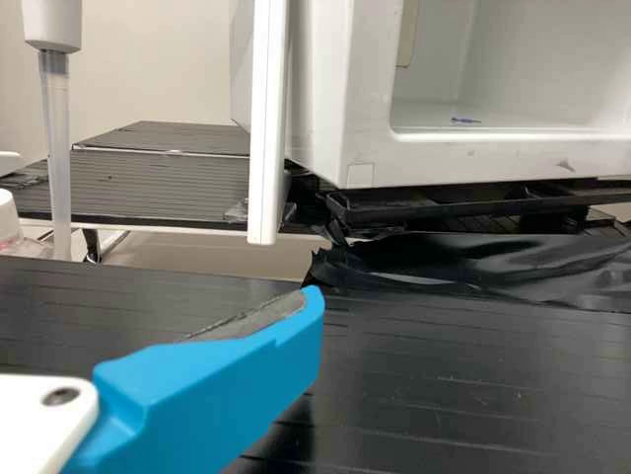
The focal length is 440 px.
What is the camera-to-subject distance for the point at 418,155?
0.973 ft

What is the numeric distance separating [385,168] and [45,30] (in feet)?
0.772

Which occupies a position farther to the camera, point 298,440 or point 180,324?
point 180,324

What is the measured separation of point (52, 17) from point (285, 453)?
298 millimetres

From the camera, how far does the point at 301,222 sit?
0.363 meters

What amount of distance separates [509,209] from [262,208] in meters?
0.197

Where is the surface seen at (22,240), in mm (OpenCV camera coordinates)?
(-215, 3, 328)

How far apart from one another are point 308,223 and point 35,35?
224 millimetres

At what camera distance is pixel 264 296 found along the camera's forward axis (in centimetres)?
25.1

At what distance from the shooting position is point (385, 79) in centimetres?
26.5

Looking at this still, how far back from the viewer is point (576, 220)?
1.344ft

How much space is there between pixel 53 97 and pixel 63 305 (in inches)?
6.26

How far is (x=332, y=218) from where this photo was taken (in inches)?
13.64

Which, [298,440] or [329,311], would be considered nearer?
[298,440]

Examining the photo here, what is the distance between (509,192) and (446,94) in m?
0.384

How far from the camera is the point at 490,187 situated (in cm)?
37.2

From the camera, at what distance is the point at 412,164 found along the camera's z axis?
298 mm

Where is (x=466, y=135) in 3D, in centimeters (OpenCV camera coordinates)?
(10.5, -6.9, 30.8)

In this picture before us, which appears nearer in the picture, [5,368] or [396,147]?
[5,368]

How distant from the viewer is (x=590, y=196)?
37.2 cm

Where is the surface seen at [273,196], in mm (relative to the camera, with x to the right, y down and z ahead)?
(-28, -27, 300)
